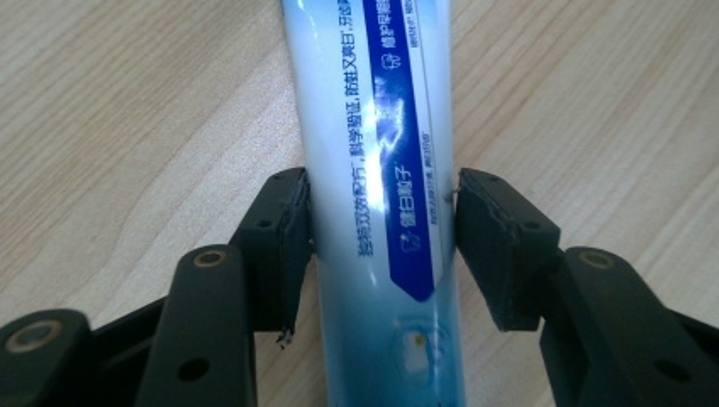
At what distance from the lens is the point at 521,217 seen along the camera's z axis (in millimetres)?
76

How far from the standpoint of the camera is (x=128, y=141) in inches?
4.49

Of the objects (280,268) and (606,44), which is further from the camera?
(606,44)

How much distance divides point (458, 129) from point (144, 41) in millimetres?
105

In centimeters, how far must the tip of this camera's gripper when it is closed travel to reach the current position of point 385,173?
2.4

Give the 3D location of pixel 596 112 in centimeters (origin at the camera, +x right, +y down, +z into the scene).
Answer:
(8.3, -3.2, 12.8)

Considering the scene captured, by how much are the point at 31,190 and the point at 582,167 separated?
0.18 m

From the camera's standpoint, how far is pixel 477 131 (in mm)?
124

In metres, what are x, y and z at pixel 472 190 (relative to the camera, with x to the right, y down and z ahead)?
(0.028, -0.003, 0.091)

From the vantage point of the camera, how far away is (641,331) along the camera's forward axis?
0.179 feet

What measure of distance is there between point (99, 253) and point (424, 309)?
100mm

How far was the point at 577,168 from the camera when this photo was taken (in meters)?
0.13

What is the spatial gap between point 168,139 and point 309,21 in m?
0.06

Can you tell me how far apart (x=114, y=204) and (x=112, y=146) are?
18 millimetres

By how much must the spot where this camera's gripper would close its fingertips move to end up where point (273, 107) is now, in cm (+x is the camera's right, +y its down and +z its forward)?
(-3.7, -3.3, 0.7)

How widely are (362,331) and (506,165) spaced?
0.245 ft

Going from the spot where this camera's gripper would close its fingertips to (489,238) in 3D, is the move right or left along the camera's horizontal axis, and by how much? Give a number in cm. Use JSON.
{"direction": "right", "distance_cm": 1.9}

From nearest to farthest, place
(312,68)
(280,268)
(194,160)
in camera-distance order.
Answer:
(280,268) < (312,68) < (194,160)

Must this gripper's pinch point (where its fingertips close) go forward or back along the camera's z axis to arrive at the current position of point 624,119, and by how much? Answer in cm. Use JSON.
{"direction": "forward", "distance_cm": 1.8}

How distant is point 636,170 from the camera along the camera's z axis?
12.9 centimetres

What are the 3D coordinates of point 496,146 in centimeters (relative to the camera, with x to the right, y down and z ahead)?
(4.6, -1.9, 12.5)

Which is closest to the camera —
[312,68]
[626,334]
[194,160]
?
[626,334]

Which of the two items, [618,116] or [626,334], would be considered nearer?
[626,334]

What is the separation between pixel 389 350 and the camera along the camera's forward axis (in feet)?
0.29

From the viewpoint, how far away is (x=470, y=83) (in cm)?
12.4

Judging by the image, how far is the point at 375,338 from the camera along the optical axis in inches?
3.52

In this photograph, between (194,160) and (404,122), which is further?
(194,160)
